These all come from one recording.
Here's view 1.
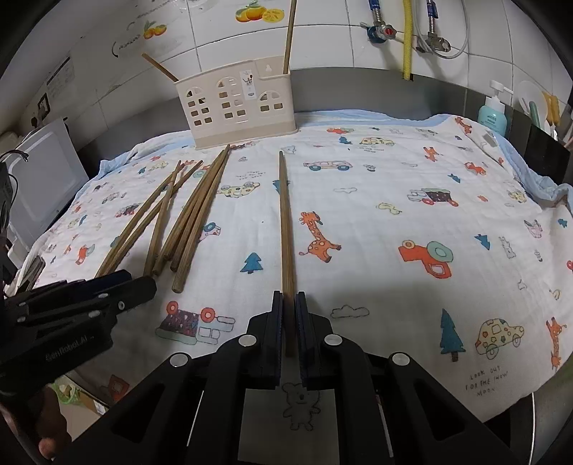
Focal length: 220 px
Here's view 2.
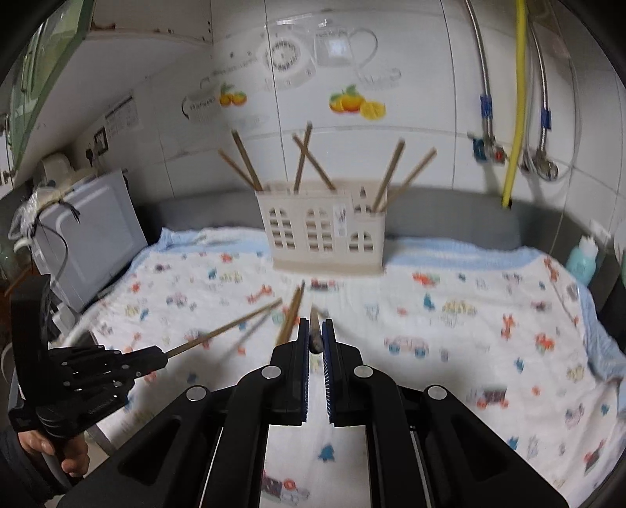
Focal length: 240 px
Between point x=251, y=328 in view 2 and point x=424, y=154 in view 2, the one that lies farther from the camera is point x=424, y=154 in view 2.
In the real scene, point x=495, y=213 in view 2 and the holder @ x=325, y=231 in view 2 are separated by thirty-five centimetres, point to point.
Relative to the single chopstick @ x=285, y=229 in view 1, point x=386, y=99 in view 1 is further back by twenty centimetres.
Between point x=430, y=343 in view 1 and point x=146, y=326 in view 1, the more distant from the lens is point x=146, y=326 in view 1.
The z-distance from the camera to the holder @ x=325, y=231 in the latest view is thirty-five centimetres.
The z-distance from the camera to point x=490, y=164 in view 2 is thirty-four centimetres.
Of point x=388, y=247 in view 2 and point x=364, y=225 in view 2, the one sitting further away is point x=388, y=247 in view 2.
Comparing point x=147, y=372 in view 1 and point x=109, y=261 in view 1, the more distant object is point x=109, y=261 in view 1.
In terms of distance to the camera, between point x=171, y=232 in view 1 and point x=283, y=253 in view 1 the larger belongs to point x=171, y=232 in view 1.
